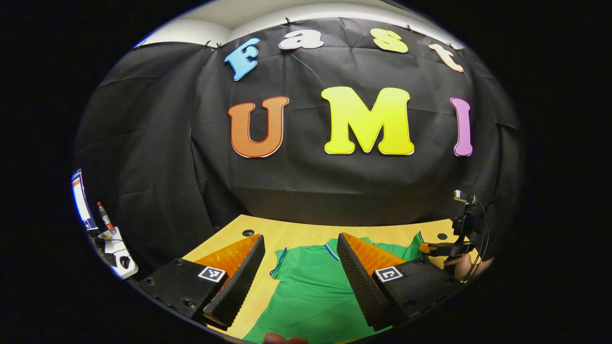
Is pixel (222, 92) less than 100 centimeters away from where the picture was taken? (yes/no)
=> yes
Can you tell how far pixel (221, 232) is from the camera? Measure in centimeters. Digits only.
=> 52.7
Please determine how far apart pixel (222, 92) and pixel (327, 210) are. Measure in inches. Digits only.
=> 33.0
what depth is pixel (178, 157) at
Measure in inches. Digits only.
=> 22.1
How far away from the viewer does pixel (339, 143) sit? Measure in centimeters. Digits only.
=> 52.7
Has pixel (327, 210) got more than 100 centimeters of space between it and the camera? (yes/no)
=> no
